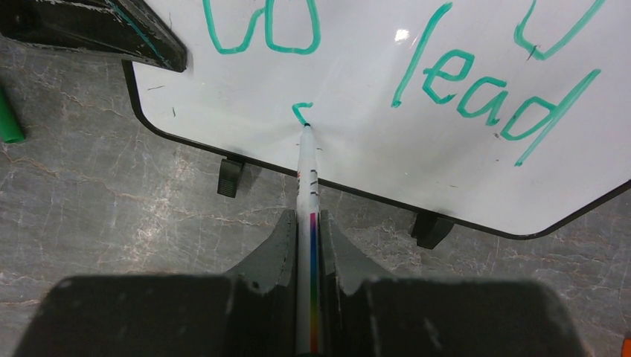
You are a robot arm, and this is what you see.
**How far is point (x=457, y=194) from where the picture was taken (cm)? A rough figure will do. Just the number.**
21

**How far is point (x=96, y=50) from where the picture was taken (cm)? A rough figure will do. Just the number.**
16

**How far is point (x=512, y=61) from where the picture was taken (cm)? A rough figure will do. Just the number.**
14

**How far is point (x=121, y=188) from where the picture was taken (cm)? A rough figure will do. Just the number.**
23

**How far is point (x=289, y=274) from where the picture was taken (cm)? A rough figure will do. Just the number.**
8

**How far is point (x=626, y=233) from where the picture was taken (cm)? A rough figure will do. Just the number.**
27

